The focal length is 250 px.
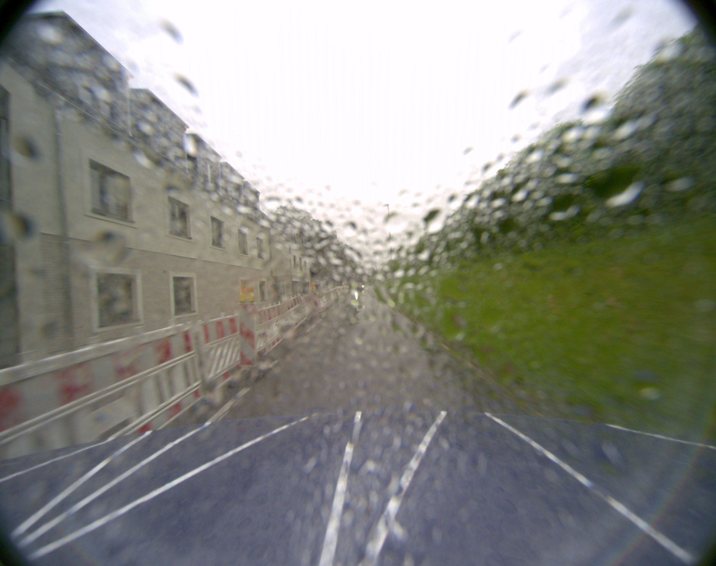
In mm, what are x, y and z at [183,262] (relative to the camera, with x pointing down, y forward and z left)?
(-881, 9385, 6585)

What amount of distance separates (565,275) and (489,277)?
308 cm

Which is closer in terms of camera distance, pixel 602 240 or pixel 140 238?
pixel 602 240

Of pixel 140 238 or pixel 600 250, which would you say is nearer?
pixel 600 250

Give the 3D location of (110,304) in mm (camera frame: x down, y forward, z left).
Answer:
(510, 6809, 6732)

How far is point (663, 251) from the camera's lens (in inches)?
155

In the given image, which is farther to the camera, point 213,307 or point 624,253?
point 213,307

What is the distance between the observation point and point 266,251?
705 inches

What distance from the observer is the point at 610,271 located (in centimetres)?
447

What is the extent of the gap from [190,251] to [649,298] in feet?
40.8

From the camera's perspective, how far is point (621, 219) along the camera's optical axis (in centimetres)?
609

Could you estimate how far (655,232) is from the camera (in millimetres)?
5383

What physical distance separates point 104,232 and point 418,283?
1526 centimetres

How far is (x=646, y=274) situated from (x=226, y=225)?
47.2 feet

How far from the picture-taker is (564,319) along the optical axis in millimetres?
4317

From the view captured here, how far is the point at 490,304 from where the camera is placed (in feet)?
22.3

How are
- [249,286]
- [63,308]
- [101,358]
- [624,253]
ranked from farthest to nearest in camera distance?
[249,286] > [101,358] > [63,308] > [624,253]

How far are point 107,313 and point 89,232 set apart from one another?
6.98 ft

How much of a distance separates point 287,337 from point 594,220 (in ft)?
29.4

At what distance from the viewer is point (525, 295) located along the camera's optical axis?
19.7ft

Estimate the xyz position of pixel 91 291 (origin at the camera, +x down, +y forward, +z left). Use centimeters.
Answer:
(15, 613, 655)

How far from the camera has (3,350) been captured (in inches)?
220

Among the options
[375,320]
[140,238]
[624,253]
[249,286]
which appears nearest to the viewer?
[624,253]
